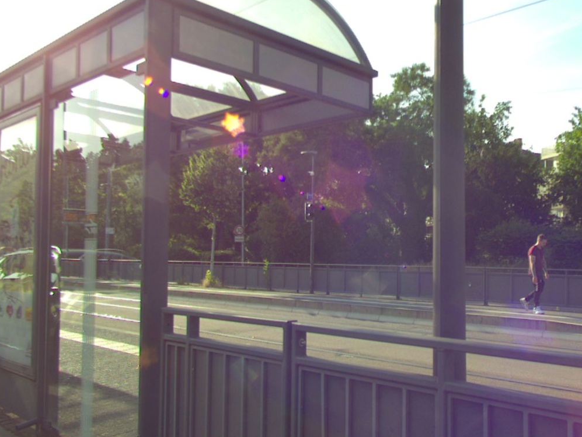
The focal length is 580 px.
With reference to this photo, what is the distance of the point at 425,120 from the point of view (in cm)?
186

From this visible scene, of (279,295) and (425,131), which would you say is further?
(279,295)

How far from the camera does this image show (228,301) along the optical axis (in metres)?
17.7

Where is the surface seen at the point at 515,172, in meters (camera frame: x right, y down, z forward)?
(11.93, -2.40, 29.92)

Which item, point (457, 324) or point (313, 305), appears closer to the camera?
point (457, 324)

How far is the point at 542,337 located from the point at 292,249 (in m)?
21.9

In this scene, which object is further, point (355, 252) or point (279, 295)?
point (355, 252)

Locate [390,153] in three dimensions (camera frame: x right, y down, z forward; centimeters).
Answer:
(531, -337, 3067)

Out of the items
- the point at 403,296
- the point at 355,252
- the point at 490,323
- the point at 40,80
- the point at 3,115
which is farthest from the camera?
the point at 355,252

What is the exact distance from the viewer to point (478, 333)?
11.1 meters

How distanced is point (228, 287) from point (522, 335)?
1346 centimetres

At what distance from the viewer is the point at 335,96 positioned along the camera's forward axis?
4.11 m

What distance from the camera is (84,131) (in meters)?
3.71

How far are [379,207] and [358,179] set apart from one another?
6.84 ft

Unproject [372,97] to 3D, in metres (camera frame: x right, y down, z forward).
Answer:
(0.61, -0.88, 4.32)

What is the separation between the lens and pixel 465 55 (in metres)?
1.92

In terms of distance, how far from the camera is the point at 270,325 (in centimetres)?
1309

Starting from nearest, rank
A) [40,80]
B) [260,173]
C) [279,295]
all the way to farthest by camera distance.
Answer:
1. [40,80]
2. [279,295]
3. [260,173]

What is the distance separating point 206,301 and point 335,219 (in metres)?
16.9

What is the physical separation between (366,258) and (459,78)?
30.8 metres

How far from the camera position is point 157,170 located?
123 inches

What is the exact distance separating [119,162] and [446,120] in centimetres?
609

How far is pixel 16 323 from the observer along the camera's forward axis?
1062 cm
